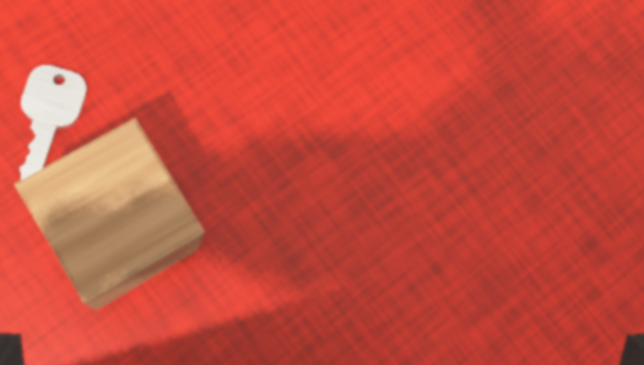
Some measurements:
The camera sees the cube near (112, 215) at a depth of 16.9 cm.
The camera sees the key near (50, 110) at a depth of 20.5 cm.
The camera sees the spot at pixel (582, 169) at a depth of 25.0 cm.
